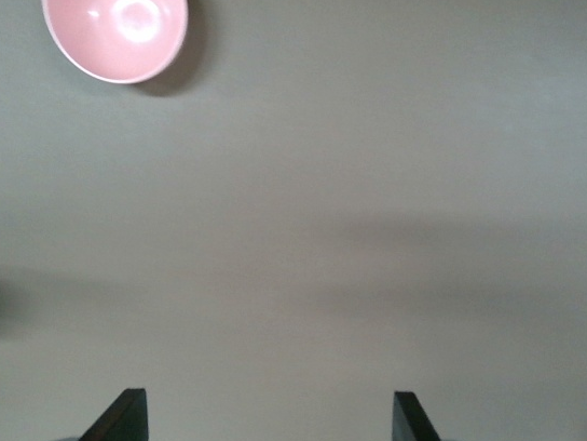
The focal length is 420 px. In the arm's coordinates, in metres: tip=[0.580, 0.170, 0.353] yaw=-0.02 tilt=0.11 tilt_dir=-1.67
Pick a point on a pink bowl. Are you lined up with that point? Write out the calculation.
Pink bowl: at (120, 34)
Spot straight below the gripper: (292, 233)
Error right in the image ≈ -0.179 m
Error up in the image ≈ 0.222 m
Image right, in the arm's axes = (cos(yaw), sin(yaw)) = (cos(-0.02), sin(-0.02)) = (1.000, -0.020)
Image up, in the arm's axes = (-sin(yaw), cos(yaw)) = (0.020, 1.000)
Move = error right × image right + error up × image up = -0.179 × (1.000, -0.020) + 0.222 × (0.020, 1.000) = (-0.175, 0.226) m
Goal = tip + move = (0.580, 0.170) + (-0.175, 0.226) = (0.405, 0.396) m
Distance to move = √((-0.175)² + 0.226²) = 0.286 m
Lined up (within 0.02 m)? 0.286 ≥ 0.02, so no
